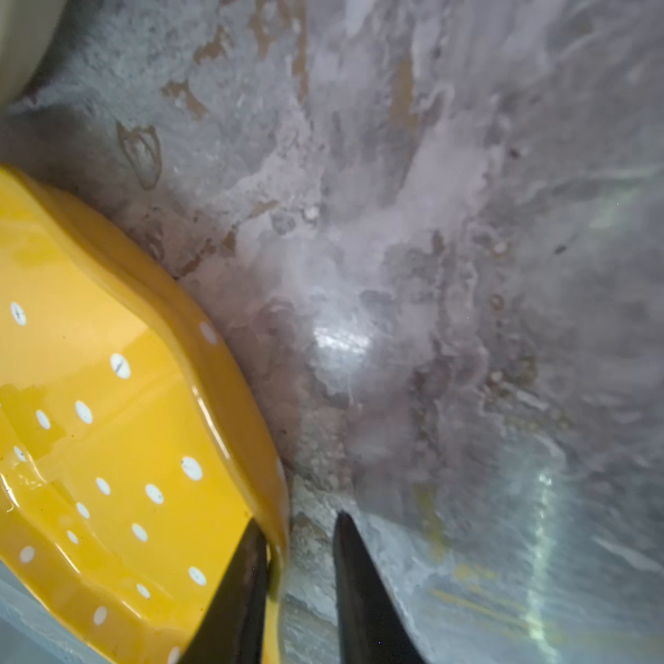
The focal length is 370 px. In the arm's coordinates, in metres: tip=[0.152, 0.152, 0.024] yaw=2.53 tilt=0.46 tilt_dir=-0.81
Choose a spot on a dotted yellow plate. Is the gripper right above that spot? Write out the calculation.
Dotted yellow plate: pixel (65, 374)
Spot straight below the gripper: (319, 489)
Offset right in the image: about -0.098 m
Offset up in the image: about 0.014 m
Image right, in the arm's axes = (cos(yaw), sin(yaw)) = (cos(2.53), sin(2.53)) = (-0.819, 0.574)
Image up, in the arm's axes = (-sin(yaw), cos(yaw)) = (-0.574, -0.819)
Move = offset right * image right + offset up * image up = -0.098 * (-0.819, 0.574) + 0.014 * (-0.574, -0.819) = (0.072, -0.068) m
Goal = tip + move = (0.152, 0.152) + (0.072, -0.068) = (0.224, 0.084) m
Length of the move = sqrt(0.072^2 + (-0.068)^2) = 0.099 m
Lined up (within 0.02 m)? 0.099 >= 0.02, so no
